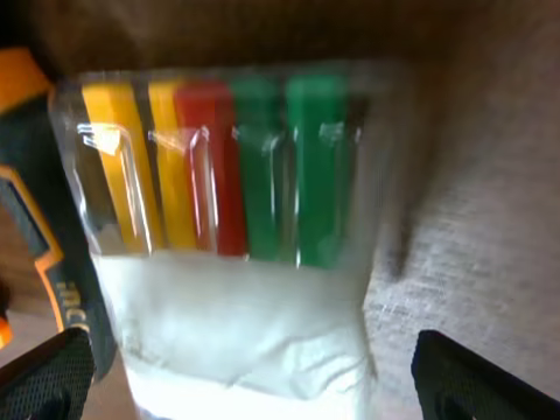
camera to the surface at (301, 124) distance pls
(A) 180 mm
(B) 106 mm
(C) 63 mm
Answer:
C
Would you say the surface at (305, 48) lies more than 30 mm from where the camera is?
(A) No
(B) Yes
Answer:
B
What is the distance between the surface at (305, 48) and the surface at (301, 124), measured point to point?
(A) 28 mm
(B) 59 mm
(C) 7 mm
(D) 14 mm
Answer:
A
